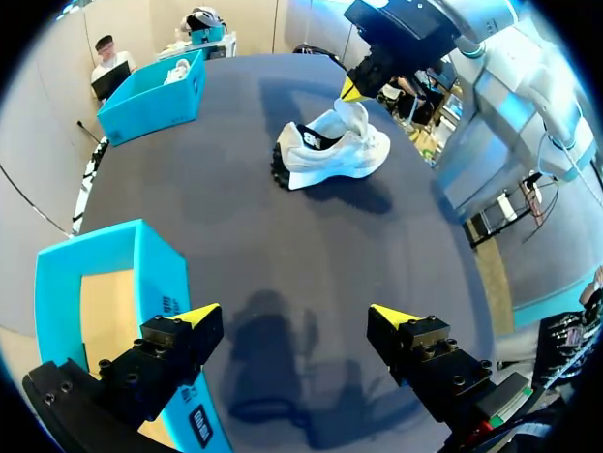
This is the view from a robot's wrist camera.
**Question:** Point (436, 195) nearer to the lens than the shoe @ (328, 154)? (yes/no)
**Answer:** no

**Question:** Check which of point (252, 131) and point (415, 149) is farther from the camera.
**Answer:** point (415, 149)

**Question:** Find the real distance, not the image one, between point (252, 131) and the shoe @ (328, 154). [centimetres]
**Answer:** 24.0 cm

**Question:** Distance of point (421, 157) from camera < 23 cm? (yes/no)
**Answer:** no

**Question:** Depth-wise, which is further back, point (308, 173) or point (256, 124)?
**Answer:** point (256, 124)

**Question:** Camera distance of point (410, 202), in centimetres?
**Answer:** 42.8 cm

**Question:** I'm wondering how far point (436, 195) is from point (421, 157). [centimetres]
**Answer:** 14.2 cm

